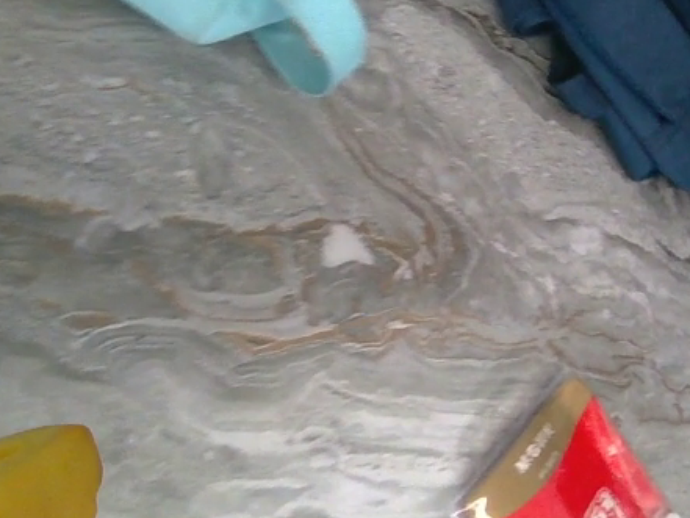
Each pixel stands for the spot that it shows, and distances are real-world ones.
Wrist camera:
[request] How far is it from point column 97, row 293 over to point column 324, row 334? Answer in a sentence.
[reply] The real-world distance between point column 97, row 293 and point column 324, row 334 is approximately 0.079 m.
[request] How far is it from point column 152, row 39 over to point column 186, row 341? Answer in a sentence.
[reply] The real-world distance between point column 152, row 39 and point column 186, row 341 is approximately 0.114 m.
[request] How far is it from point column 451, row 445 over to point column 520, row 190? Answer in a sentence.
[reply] The real-world distance between point column 451, row 445 and point column 520, row 190 is approximately 0.124 m.
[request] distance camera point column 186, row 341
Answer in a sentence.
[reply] Relative to the camera, point column 186, row 341 sits at a depth of 0.211 m.
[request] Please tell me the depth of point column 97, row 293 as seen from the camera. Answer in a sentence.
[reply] From the lens, point column 97, row 293 is about 0.204 m away.
